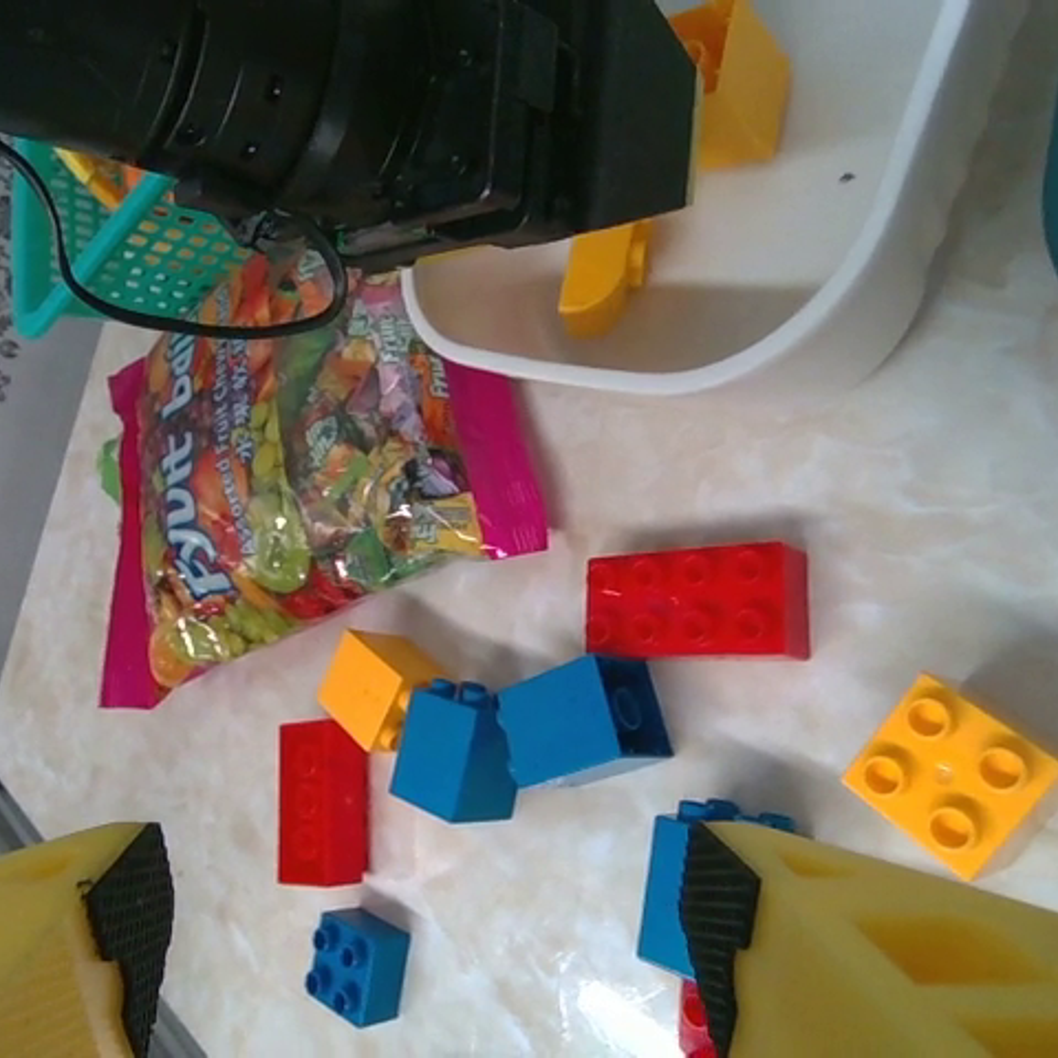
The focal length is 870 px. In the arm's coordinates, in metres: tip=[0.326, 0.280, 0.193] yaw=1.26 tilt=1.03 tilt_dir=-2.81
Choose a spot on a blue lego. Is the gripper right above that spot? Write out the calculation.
Blue lego: at (450, 770)
Spot straight below the gripper: (878, 834)
Offset right in the picture ≈ -0.132 m
Offset up in the picture ≈ 0.019 m
Picture right, in the arm's axes = (cos(yaw), sin(yaw)) = (cos(1.26), sin(1.26)) = (0.306, 0.952)
Picture up, in the arm's axes = (-sin(yaw), cos(yaw)) = (-0.952, 0.306)
Move = offset right × picture right + offset up × picture up = -0.132 × (0.306, 0.952) + 0.019 × (-0.952, 0.306) = (-0.058, -0.120) m
Target = tip + move = (0.326, 0.280) + (-0.058, -0.120) = (0.268, 0.160) m
Distance to move = √((-0.058)² + (-0.120)²) = 0.133 m
Lined up (within 0.02 m)? 0.133 ≥ 0.02, so no
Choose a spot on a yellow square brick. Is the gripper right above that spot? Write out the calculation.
Yellow square brick: at (375, 671)
Spot straight below the gripper: (878, 834)
Offset right in the picture ≈ -0.167 m
Offset up in the picture ≈ 0.057 m
Picture right, in the arm's axes = (cos(yaw), sin(yaw)) = (cos(1.26), sin(1.26)) = (0.306, 0.952)
Picture up, in the arm's axes = (-sin(yaw), cos(yaw)) = (-0.952, 0.306)
Move = offset right × picture right + offset up × picture up = -0.167 × (0.306, 0.952) + 0.057 × (-0.952, 0.306) = (-0.105, -0.142) m
Target = tip + move = (0.326, 0.280) + (-0.105, -0.142) = (0.221, 0.138) m
Distance to move = √((-0.105)² + (-0.142)²) = 0.177 m
Lined up (within 0.02 m)? 0.177 ≥ 0.02, so no
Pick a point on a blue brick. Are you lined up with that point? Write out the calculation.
Blue brick: at (362, 953)
Spot straight below the gripper: (878, 834)
Offset right in the picture ≈ -0.188 m
Offset up in the picture ≈ -0.043 m
Picture right, in the arm's axes = (cos(yaw), sin(yaw)) = (cos(1.26), sin(1.26)) = (0.306, 0.952)
Picture up, in the arm's axes = (-sin(yaw), cos(yaw)) = (-0.952, 0.306)
Move = offset right × picture right + offset up × picture up = -0.188 × (0.306, 0.952) + (-0.043) × (-0.952, 0.306) = (-0.017, -0.192) m
Target = tip + move = (0.326, 0.280) + (-0.017, -0.192) = (0.309, 0.088) m
Distance to move = √((-0.017)² + (-0.192)²) = 0.193 m
Lined up (within 0.02 m)? 0.193 ≥ 0.02, so no
